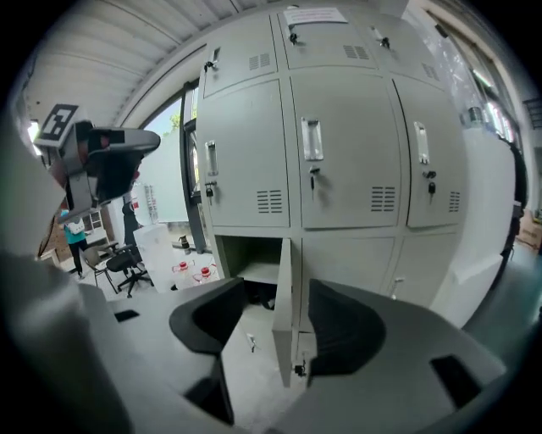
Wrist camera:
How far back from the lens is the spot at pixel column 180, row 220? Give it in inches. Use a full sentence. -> The distance from the camera to the spot at pixel column 180, row 220 is 58.0 in.
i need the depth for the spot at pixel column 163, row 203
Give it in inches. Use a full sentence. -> In this image, the depth of the spot at pixel column 163, row 203 is roughly 59.1 in.
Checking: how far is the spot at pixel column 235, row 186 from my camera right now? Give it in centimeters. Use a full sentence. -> In this image, the depth of the spot at pixel column 235, row 186 is roughly 34.6 cm.
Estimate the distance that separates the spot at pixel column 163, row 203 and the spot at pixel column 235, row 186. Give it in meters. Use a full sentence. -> In the real scene, the spot at pixel column 163, row 203 and the spot at pixel column 235, row 186 are separated by 1.892 m, point to point.
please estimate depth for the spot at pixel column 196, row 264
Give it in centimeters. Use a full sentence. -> The camera sees the spot at pixel column 196, row 264 at a depth of 109.7 cm.
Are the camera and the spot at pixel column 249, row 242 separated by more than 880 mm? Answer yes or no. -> no
